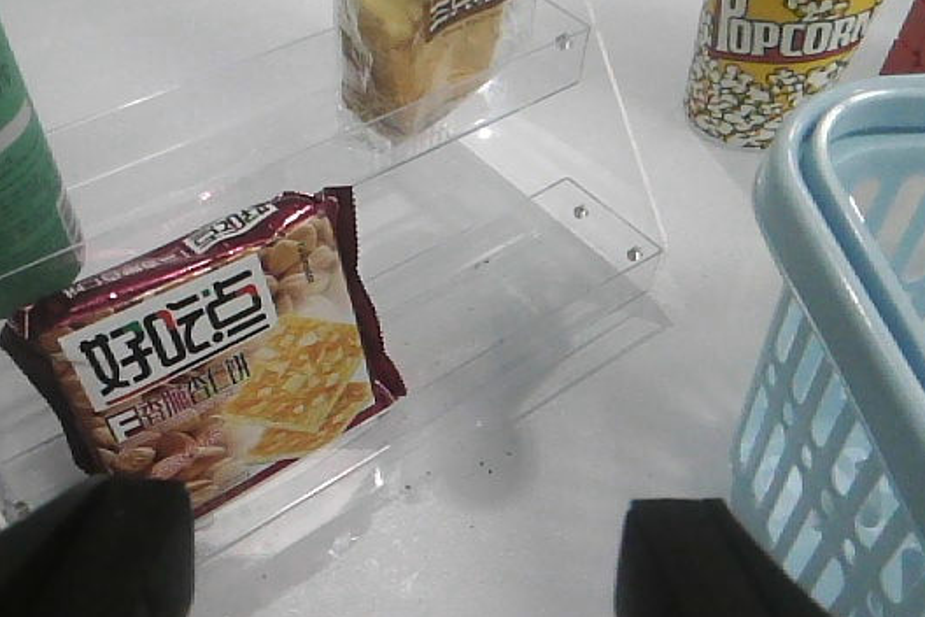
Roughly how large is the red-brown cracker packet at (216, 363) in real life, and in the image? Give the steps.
Physical span ≈ 13.5 cm
Opposite edges: (65, 430), (367, 297)
Apparent span = √((367 - 65)² + (430 - 297)²) = 330 px
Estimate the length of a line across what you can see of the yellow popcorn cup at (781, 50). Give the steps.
Physical span ≈ 8.9 cm
Opposite edges: (698, 34), (846, 63)
Apparent span = √((846 - 698)² + (63 - 34)²) = 151 px
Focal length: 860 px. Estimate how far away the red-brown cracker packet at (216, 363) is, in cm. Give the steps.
Depth = focal length · physical span / apparent span = 860 · 13.5 / 330 = 35.2 cm
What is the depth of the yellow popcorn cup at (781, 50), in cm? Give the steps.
Depth = focal length · physical span / apparent span = 860 · 8.9 / 151 = 50.7 cm
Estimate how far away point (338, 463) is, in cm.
42.3
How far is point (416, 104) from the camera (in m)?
0.398
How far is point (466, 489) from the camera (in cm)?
41.4
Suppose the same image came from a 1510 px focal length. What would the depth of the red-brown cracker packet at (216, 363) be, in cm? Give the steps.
Depth = focal length · physical span / apparent span = 1510 · 13.5 / 330 = 61.8 cm
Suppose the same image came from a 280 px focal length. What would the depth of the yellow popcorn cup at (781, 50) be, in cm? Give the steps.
Depth = focal length · physical span / apparent span = 280 · 8.9 / 151 = 16.5 cm
